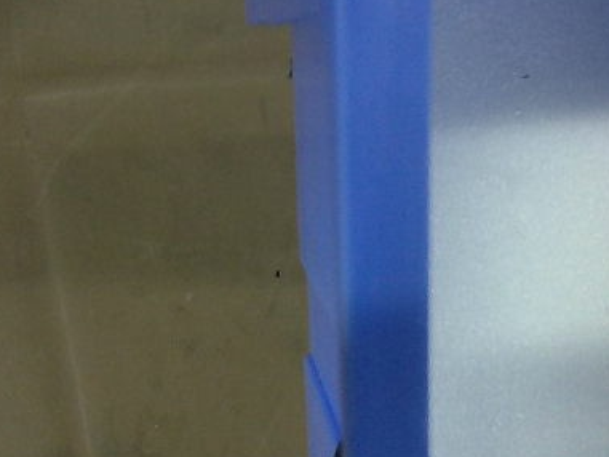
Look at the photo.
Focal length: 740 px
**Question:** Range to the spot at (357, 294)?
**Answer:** 9.9 cm

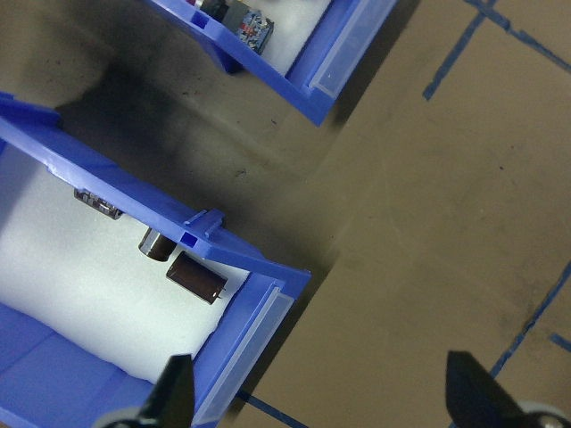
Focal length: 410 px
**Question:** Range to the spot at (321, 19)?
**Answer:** 37.1 cm

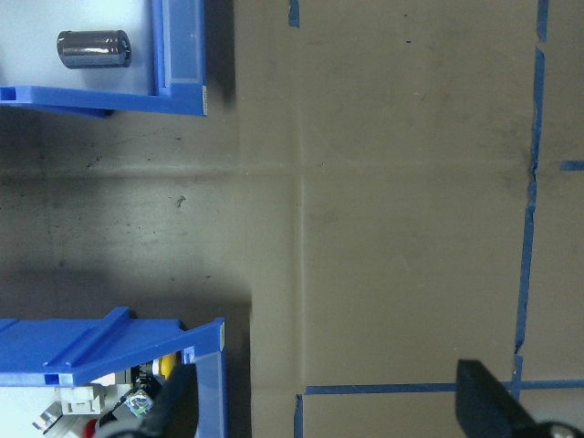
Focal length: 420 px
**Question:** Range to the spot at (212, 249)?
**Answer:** 43.0 cm

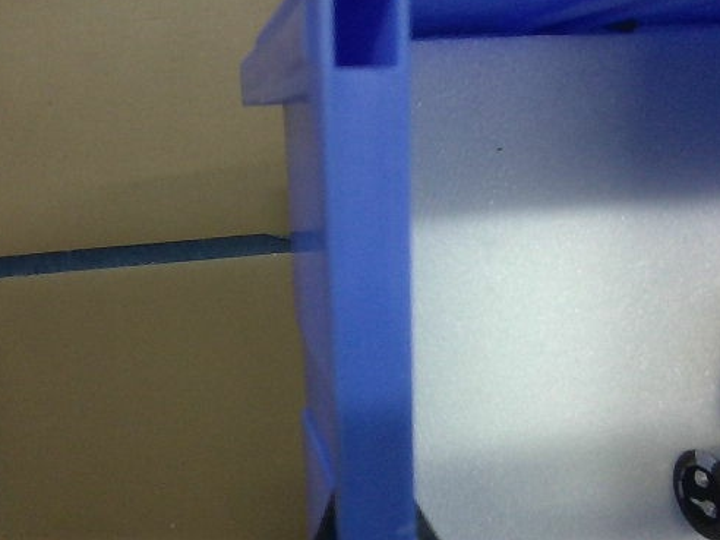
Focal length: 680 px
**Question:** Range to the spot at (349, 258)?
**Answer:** 9.5 cm

